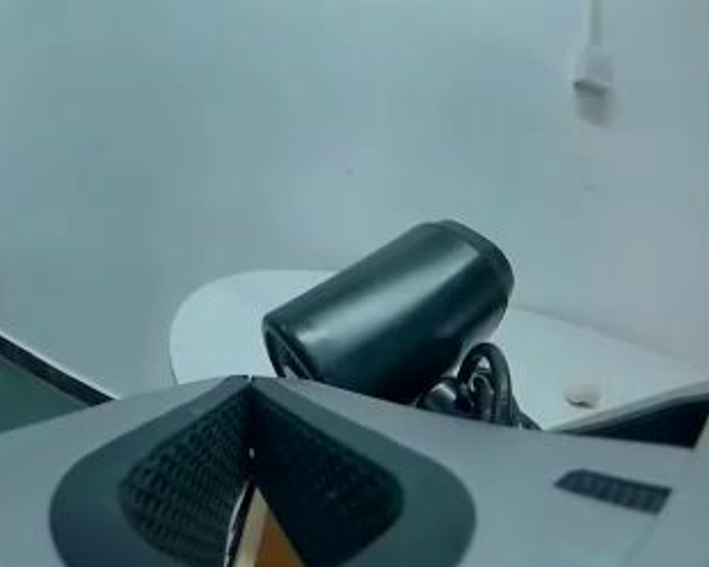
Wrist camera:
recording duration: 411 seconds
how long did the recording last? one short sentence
the recording lasted 411 seconds.

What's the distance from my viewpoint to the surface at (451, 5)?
66.7 centimetres

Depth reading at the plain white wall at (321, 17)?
66.1 centimetres

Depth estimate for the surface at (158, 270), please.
84.7 centimetres

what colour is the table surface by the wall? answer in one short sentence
the table surface is white.

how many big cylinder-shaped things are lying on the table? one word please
one

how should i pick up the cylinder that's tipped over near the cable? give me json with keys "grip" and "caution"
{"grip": "hold it around the middle of its curved side", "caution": "lift slowly so it doesn't roll or snag the cable"}

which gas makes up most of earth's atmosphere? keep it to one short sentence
nitrogen makes up most of earth's atmosphere.

